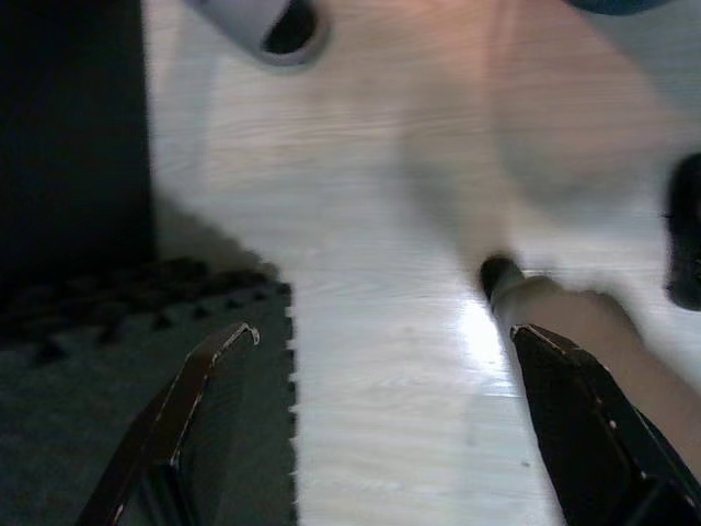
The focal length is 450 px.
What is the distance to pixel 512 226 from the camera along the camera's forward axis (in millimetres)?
574

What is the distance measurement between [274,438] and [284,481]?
76mm

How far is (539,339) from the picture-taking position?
0.342 ft

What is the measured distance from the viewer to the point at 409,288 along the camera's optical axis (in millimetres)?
610

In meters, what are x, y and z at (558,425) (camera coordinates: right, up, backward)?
(0.042, -0.033, -0.092)

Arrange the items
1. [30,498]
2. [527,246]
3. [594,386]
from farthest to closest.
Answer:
[527,246], [30,498], [594,386]

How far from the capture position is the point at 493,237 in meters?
0.58

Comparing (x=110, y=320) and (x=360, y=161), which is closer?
(x=110, y=320)

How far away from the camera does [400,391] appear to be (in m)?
0.63

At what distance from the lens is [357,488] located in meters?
0.66

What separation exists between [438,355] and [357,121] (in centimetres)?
33.2

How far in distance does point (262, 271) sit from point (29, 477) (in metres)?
0.36

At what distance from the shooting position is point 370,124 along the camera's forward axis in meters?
0.58

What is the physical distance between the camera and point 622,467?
2.77 inches

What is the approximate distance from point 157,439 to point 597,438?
7.3 centimetres

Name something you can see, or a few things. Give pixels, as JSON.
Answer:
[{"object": "dark foam mat", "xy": [110, 416]}]

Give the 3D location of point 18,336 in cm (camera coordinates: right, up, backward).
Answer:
(-24.8, -5.2, -33.2)

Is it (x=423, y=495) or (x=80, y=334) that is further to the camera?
(x=423, y=495)
